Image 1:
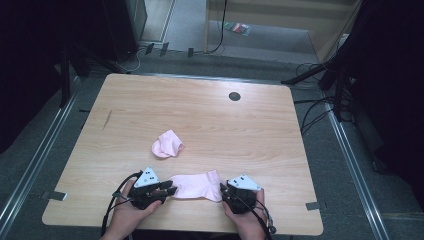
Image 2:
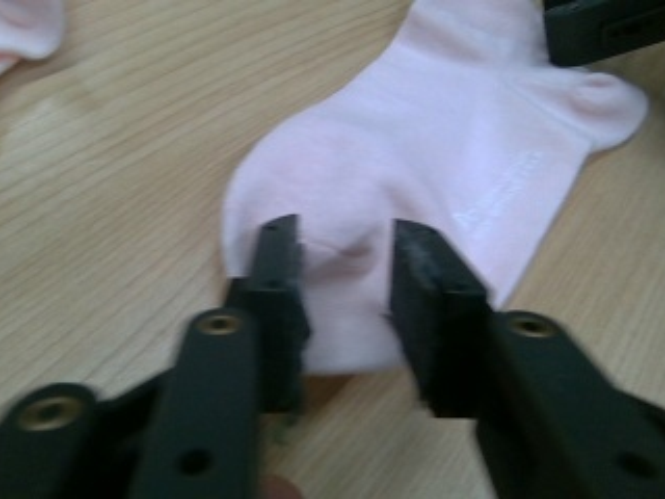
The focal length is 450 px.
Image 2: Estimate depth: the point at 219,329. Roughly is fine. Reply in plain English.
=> The point at 219,329 is at a depth of 7 cm.
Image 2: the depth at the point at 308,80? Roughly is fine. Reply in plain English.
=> The distance between the camera and the point at 308,80 comes out to 15 cm.
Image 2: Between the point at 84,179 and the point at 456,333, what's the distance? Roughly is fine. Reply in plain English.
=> The distance from the point at 84,179 to the point at 456,333 is 10 cm.
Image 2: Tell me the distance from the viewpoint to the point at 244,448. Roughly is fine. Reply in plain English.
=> The point at 244,448 lies at roughly 5 cm from the camera.
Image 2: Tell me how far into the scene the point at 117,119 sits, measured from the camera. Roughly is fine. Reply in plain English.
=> Seen from the camera, the point at 117,119 lies at a depth of 13 cm.
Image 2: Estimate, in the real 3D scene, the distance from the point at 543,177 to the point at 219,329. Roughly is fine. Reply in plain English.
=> Going straight from the point at 543,177 to the point at 219,329 covers 12 cm.
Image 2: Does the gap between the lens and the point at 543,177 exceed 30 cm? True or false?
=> false
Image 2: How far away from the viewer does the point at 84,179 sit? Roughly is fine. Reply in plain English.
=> Seen from the camera, the point at 84,179 lies at a depth of 11 cm.
